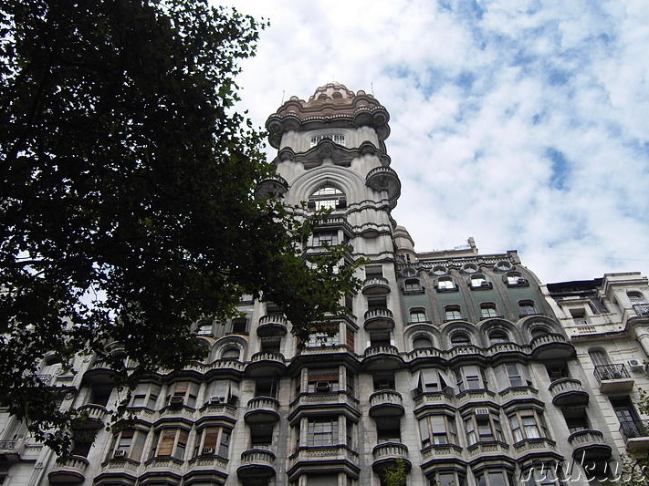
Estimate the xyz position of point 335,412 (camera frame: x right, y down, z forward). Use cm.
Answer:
(61, 951, 3354)

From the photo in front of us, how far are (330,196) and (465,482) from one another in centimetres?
3016

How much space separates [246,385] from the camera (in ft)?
121

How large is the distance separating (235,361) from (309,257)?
53.1 ft

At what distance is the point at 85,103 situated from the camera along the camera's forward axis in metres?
19.4

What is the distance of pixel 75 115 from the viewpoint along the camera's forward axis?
1921 cm

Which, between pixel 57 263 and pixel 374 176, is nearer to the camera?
pixel 57 263

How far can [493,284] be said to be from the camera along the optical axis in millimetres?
43981

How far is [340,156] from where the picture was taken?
58859 mm

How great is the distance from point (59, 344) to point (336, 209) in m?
35.3

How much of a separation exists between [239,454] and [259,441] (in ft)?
6.09

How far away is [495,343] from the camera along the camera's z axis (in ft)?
126

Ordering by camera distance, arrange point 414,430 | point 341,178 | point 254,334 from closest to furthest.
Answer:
point 414,430 < point 254,334 < point 341,178

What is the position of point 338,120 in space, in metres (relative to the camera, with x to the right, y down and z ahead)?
(1.46, -13.10, 64.14)

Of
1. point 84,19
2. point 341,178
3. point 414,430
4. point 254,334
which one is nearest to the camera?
point 84,19

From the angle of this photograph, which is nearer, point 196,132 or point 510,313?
point 196,132

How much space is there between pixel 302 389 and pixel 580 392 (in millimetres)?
15464

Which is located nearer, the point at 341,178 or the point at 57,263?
the point at 57,263

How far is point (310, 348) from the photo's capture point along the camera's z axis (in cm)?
3706

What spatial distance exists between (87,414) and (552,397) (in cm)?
2486

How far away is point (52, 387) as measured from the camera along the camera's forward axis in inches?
913

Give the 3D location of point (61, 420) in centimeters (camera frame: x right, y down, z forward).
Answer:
(-911, 616, 2066)

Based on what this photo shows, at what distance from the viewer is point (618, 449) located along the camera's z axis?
3064 cm
